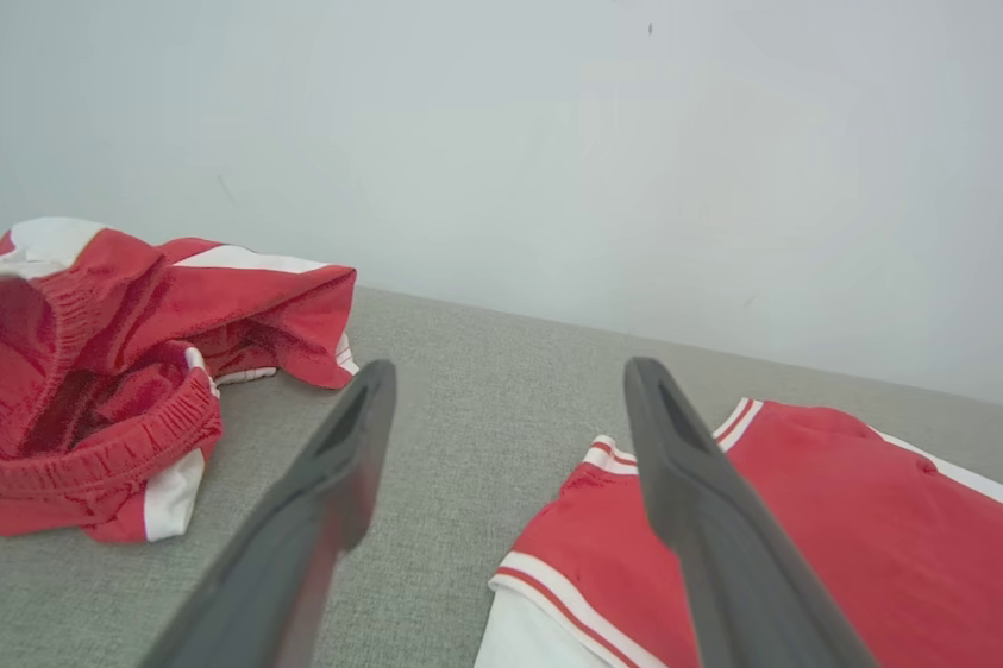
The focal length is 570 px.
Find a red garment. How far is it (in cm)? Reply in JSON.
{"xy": [56, 355], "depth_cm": 20.9}
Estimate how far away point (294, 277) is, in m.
0.31
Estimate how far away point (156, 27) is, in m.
0.53
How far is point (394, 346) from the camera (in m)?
0.39
